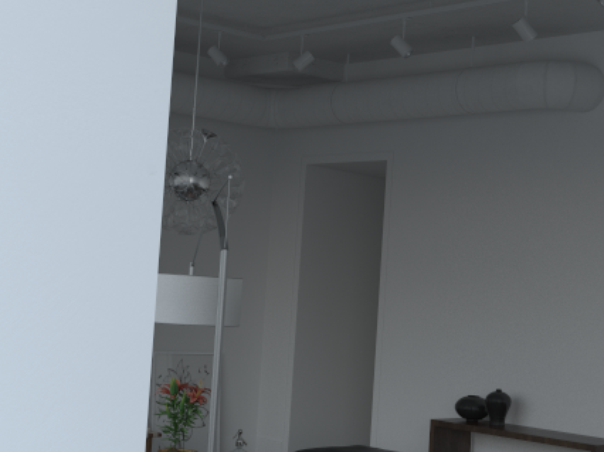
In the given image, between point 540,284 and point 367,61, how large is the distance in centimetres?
246

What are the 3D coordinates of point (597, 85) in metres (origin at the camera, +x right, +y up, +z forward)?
(1.89, 0.90, 7.94)

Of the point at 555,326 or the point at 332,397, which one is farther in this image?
the point at 332,397

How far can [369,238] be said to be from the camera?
10.7 meters

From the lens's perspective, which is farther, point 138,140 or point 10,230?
point 138,140

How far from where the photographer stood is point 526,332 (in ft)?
27.3

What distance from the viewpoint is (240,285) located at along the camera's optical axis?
5.32 metres

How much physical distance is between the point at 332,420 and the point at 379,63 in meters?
2.98

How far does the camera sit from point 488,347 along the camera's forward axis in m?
8.58

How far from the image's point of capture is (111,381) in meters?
1.84

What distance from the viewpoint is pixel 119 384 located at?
1.84 meters

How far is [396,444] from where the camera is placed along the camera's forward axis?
9.18 meters

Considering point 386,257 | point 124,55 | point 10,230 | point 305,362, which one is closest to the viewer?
point 10,230

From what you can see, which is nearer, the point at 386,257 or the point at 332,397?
the point at 386,257

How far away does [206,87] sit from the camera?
9.49 m

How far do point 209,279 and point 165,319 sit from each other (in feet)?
0.78

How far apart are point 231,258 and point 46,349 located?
8.47 metres

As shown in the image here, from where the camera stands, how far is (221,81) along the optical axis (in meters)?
9.65

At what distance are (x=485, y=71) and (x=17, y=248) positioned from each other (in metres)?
6.78

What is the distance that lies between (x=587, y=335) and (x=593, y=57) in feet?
5.92

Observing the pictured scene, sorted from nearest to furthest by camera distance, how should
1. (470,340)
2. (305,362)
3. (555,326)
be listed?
(555,326) < (470,340) < (305,362)

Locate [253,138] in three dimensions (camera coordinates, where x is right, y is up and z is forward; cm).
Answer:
(-40, 72, 1037)

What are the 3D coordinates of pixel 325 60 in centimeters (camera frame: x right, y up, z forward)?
(19, 130, 982)
